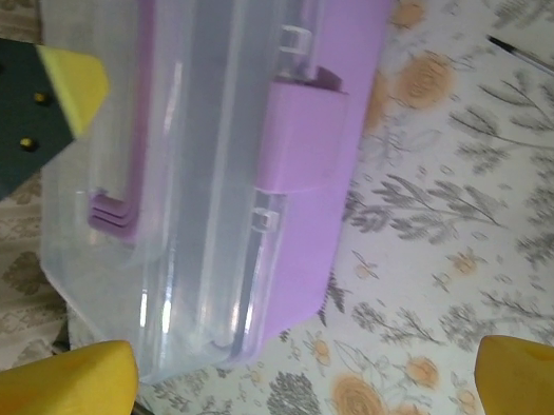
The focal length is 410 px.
Query: Tell which is farther away: the spot at (444, 399) or the spot at (507, 48).
Result: The farther one is the spot at (444, 399).
Query: which one is more distant the spot at (291, 404) or the spot at (253, 159)
Result: Farther: the spot at (291, 404)
Query: Which one is closer up, the spot at (189, 14) or the spot at (184, 334)?
Result: I'd say the spot at (189, 14).
